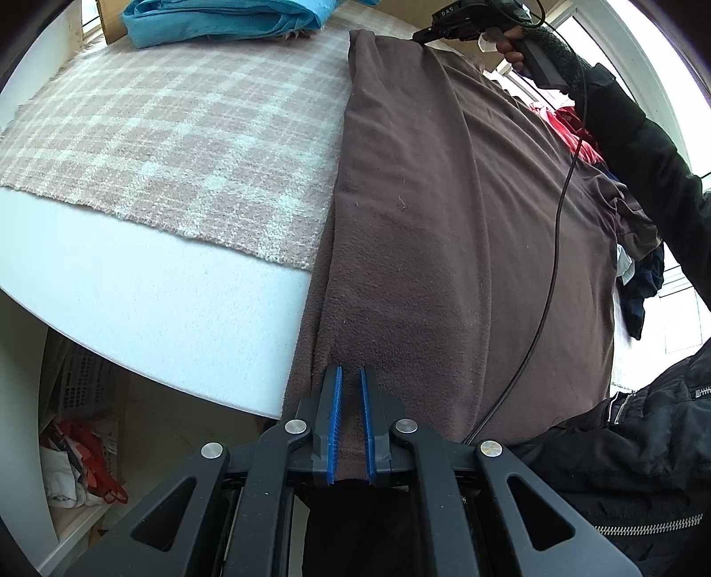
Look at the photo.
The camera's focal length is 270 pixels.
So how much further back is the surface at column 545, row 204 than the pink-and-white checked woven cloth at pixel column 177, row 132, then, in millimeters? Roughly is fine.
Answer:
118 millimetres
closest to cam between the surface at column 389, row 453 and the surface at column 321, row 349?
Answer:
the surface at column 389, row 453
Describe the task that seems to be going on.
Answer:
Someone is using hand-held grippers to fold or spread out a garment on a table.
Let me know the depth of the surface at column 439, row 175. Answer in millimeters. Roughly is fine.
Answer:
157 millimetres
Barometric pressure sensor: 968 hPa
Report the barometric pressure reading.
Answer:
968 hPa
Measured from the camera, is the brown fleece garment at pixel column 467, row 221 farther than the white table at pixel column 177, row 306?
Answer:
yes
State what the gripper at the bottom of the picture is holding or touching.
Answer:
the edge of a brown fabric garment
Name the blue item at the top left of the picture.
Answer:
folded blue cloth
